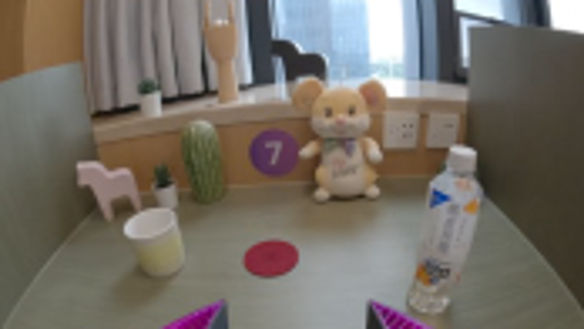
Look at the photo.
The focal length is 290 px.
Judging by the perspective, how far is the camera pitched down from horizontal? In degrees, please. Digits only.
21
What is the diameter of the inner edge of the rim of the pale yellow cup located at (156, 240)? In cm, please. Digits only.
9
